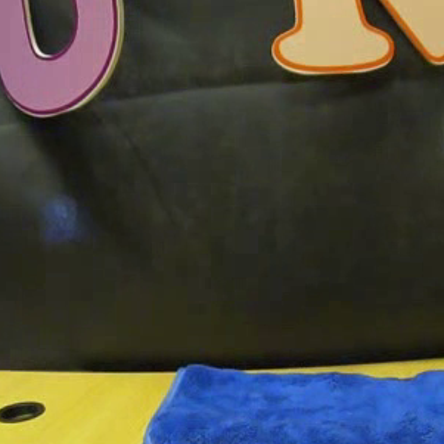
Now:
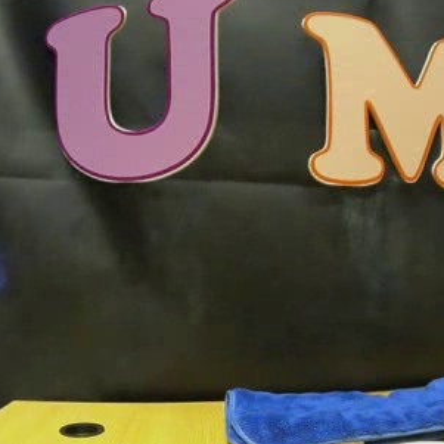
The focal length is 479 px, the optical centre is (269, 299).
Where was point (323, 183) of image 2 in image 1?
[301, 73]
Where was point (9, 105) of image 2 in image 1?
out of view
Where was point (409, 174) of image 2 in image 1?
[435, 53]
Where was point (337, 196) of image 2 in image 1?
[330, 92]
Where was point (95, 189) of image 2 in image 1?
[39, 128]
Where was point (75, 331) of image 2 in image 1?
[39, 293]
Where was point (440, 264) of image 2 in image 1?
out of view
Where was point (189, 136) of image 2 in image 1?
[103, 43]
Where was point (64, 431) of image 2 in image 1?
[0, 415]
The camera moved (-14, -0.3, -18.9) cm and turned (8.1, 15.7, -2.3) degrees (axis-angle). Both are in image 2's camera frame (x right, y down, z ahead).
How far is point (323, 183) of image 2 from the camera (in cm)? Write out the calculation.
Same point in image 1: (301, 73)
Lens distortion: too large to triangulate
Depth by eye ≈ 61.0 cm
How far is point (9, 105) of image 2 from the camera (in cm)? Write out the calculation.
Same point in image 1: out of view, so can't triangulate
Depth by eye ≈ 54.6 cm
